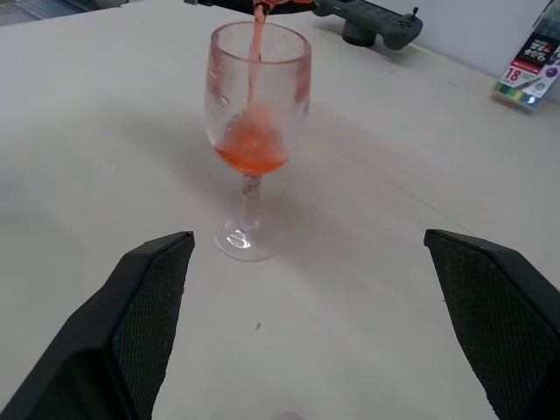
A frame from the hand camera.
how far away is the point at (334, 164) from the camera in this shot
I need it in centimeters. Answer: 39.7 centimeters
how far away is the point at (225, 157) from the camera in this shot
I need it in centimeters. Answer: 24.4 centimeters
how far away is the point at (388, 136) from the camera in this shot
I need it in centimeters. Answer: 44.7 centimeters
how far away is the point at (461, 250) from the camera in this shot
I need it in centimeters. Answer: 8.5 centimeters
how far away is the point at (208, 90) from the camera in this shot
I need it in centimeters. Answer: 21.8 centimeters
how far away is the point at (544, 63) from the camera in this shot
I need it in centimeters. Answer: 50.3 centimeters
